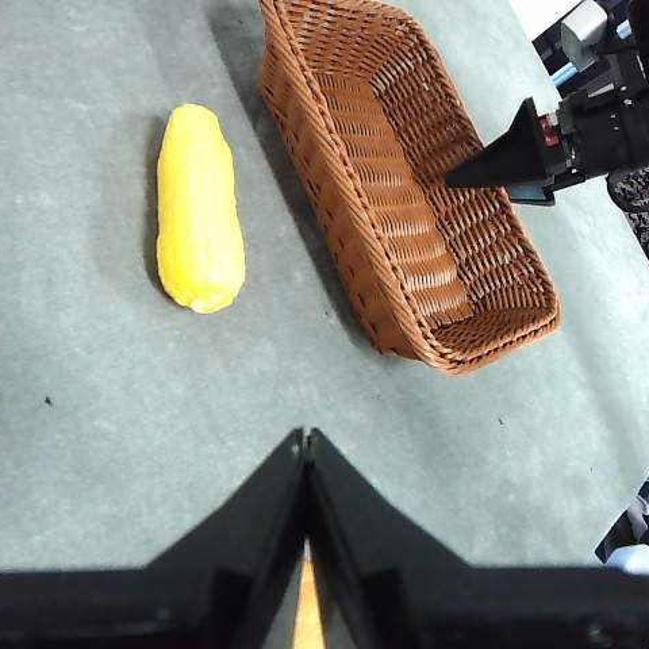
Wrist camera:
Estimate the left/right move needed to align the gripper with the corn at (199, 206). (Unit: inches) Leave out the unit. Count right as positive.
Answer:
-2.2
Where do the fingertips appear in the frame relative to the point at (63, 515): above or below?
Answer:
above
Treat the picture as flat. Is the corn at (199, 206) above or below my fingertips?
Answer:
above
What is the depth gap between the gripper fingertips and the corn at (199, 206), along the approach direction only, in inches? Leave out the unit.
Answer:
8.4
